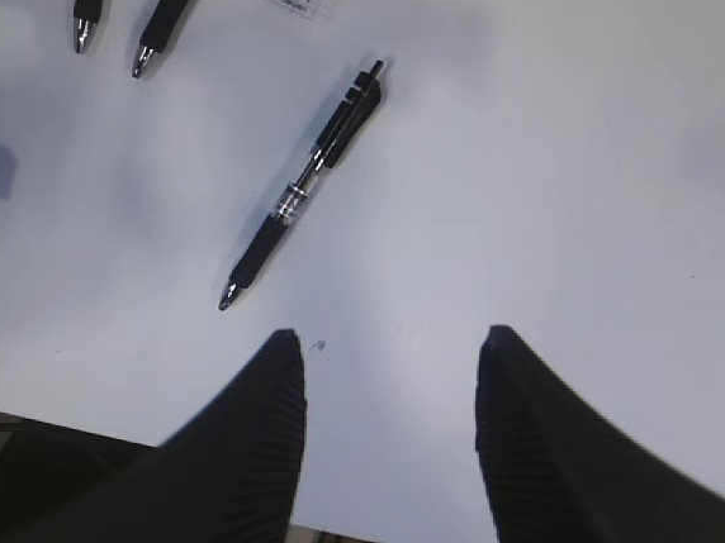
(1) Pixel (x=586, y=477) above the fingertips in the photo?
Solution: no
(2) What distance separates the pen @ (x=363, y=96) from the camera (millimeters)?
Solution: approx. 302 mm
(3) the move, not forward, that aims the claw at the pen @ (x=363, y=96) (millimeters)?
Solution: left 8 mm; up 1 mm
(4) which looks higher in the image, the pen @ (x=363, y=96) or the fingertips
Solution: the pen @ (x=363, y=96)
